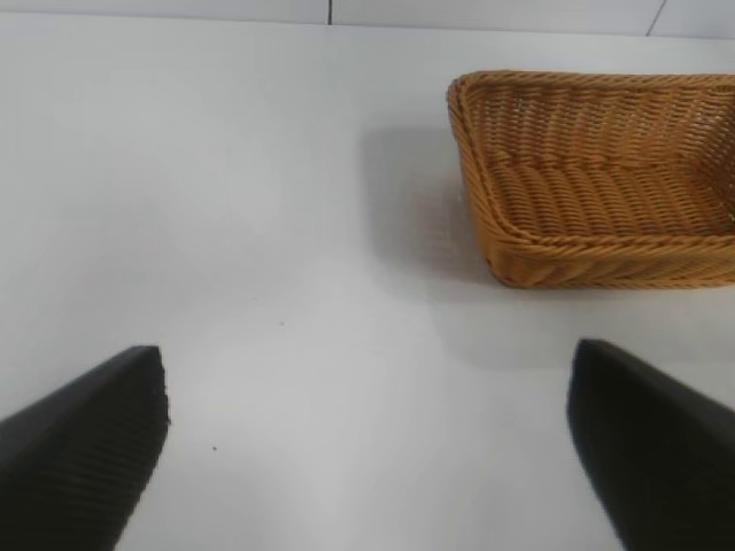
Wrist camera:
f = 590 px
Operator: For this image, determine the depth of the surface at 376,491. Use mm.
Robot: 363 mm
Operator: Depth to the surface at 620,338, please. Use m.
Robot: 0.450 m
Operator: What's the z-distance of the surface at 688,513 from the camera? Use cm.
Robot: 8.5 cm
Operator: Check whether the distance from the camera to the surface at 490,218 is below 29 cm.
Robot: No
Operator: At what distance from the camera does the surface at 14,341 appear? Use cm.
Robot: 40.1 cm
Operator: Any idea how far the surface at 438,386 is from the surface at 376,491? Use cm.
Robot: 8.4 cm
